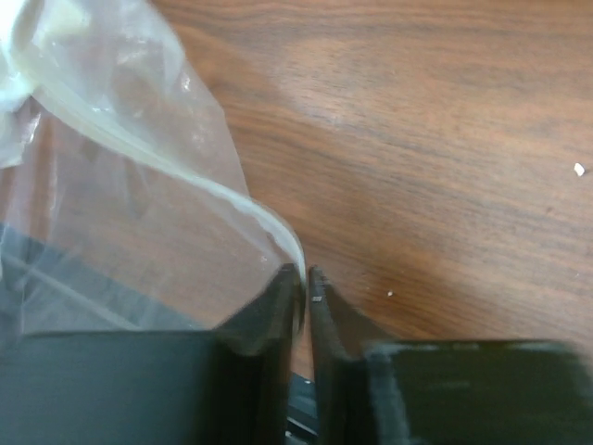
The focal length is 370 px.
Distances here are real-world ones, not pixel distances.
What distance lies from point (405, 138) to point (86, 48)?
22.9 cm

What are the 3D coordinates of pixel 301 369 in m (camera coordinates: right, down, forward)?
(-0.001, 0.088, 0.228)

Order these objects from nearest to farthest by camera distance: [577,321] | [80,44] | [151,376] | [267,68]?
1. [151,376]
2. [577,321]
3. [267,68]
4. [80,44]

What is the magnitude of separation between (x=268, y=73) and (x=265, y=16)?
1.45 inches

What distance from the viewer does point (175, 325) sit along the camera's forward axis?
0.253 metres

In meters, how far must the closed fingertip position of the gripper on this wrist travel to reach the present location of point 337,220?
0.074

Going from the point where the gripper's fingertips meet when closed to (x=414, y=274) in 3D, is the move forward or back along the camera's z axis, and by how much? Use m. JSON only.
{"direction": "forward", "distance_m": 0.053}

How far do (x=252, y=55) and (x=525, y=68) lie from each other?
0.514ft

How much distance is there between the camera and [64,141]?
10.70 inches

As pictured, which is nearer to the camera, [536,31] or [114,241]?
[536,31]

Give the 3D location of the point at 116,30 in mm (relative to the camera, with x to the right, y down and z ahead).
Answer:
(-130, -137, 250)

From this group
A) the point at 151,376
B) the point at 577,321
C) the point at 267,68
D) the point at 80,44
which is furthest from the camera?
the point at 80,44

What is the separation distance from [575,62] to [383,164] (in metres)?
0.102

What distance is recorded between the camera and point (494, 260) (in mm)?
188

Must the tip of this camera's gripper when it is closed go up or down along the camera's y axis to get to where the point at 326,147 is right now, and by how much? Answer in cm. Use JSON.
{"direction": "up", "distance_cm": 6.6}

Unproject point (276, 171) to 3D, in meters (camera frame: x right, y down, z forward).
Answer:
(-0.017, -0.036, 0.230)

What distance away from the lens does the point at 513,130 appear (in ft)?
0.599

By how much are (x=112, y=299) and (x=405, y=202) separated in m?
0.218

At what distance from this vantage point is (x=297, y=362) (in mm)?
228

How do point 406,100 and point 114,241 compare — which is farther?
point 114,241

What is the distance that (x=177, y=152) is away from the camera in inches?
9.55

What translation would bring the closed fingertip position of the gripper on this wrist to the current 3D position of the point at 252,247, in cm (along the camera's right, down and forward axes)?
(-3.1, -0.6, 8.4)

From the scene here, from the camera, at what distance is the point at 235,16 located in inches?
9.31

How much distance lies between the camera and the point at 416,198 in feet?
0.658

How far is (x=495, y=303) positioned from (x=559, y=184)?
0.067 m

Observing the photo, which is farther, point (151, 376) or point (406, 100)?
point (406, 100)

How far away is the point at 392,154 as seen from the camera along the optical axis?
0.204 meters
